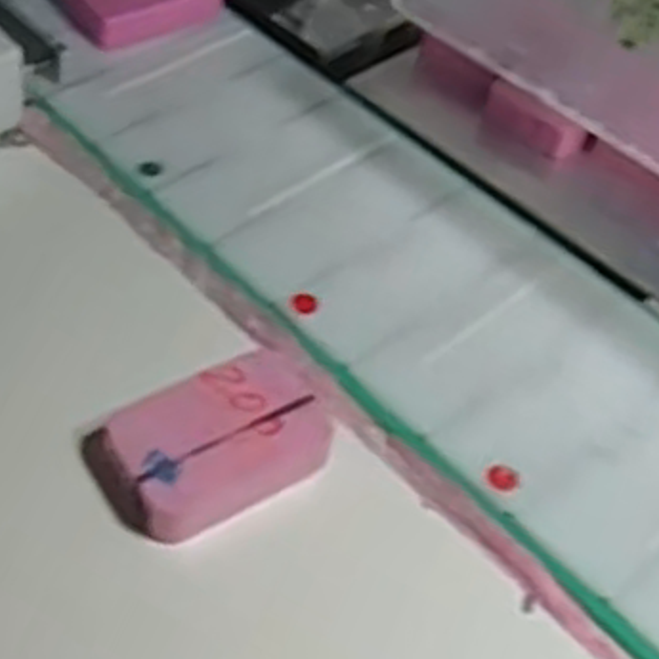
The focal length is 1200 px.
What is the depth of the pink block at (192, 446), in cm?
40.8
